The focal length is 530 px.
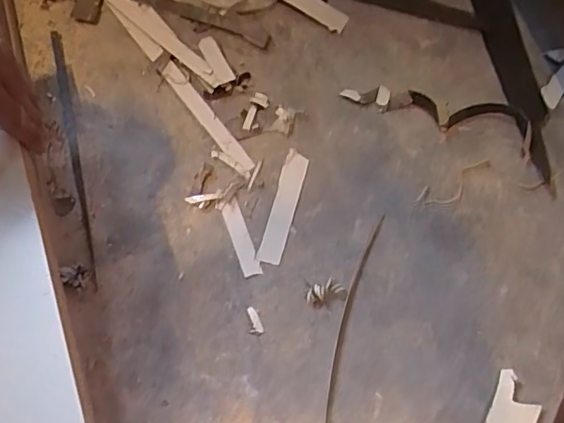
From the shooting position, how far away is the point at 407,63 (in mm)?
617

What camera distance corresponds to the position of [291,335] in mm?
526

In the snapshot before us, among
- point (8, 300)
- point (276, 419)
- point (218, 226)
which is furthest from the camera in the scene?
point (218, 226)

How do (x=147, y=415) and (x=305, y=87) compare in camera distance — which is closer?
(x=147, y=415)

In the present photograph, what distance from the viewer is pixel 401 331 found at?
1.737 ft

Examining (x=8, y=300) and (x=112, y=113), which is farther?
(x=112, y=113)

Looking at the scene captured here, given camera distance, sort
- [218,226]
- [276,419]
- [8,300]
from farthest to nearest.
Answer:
[218,226], [276,419], [8,300]

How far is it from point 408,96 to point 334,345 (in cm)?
28.3

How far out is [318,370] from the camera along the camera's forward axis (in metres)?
0.518

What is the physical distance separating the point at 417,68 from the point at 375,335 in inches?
12.06

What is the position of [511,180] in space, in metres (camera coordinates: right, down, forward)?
(0.246, -0.034, 0.571)

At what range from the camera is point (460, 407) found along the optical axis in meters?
0.507

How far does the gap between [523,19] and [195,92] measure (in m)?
0.403

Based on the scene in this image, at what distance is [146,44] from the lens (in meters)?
0.615

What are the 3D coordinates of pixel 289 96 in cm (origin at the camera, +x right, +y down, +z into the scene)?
(0.9, -13.2, 61.1)

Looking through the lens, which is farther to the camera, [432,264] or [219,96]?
[219,96]

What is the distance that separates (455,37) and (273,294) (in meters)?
0.371

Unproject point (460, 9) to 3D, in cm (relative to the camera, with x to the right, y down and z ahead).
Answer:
(20.8, -23.5, 61.8)

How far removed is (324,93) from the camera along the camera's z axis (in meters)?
0.602

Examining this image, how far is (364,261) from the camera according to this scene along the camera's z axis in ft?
1.812

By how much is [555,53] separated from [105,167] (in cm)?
52.2

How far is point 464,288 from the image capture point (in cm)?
53.8

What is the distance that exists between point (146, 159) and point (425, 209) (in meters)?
0.303
